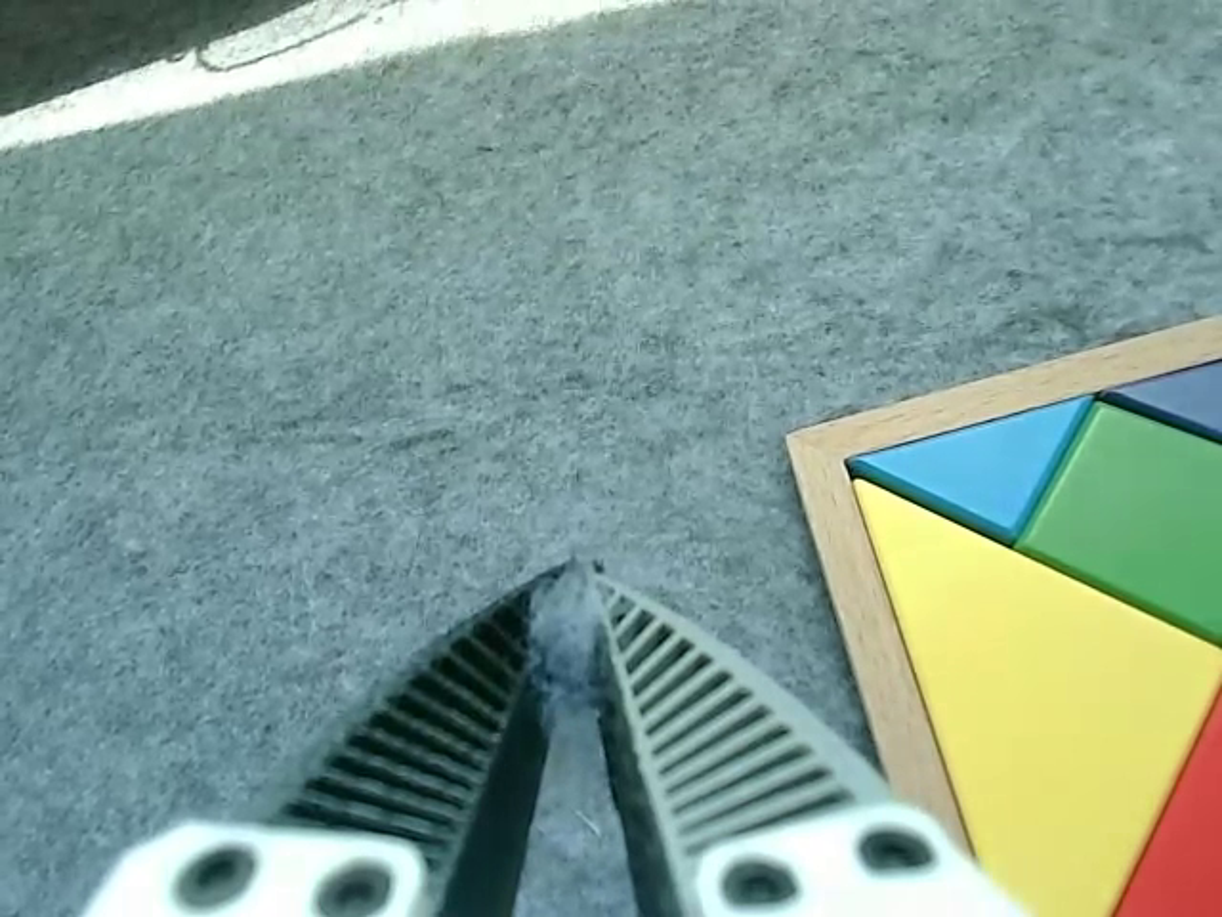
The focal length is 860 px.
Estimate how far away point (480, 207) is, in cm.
25.2
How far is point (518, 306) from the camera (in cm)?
23.0
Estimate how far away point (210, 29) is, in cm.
34.4
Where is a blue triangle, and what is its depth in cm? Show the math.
Position in the image: (982, 476)
Edges: (969, 428), (999, 539)
Size in the image = √((999 − 969)² + (539 − 428)²) = 115 px
Real size ≈ 2.3 cm
Depth = focal length × real size ÷ size in the image = 860 × 2.3 ÷ 115 = 17.2 cm
